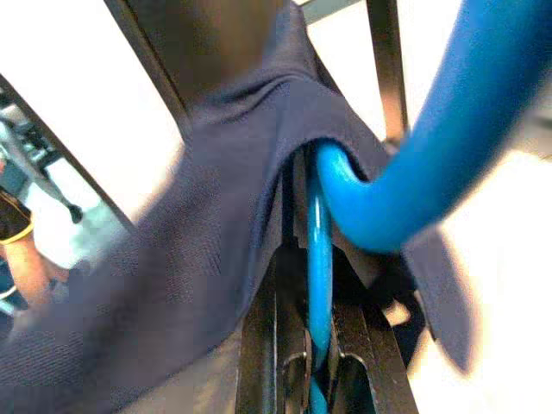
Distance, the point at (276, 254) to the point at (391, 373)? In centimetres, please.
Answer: 3.4
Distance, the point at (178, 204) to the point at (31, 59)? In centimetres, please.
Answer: 102.0
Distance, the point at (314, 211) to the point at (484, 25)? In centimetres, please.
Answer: 4.1
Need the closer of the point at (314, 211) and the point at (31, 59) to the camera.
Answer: point at (314, 211)
